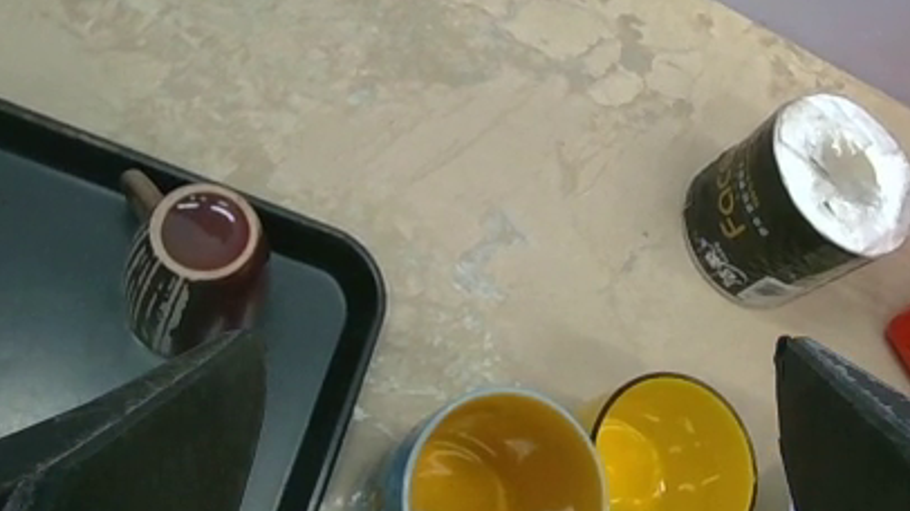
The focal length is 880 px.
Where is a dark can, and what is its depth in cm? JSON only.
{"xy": [808, 198], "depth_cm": 46.9}
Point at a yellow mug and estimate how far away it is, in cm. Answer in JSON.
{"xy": [673, 444], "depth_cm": 45.6}
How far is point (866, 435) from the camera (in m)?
0.10
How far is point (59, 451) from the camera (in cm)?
9.3
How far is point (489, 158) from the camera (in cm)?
52.2
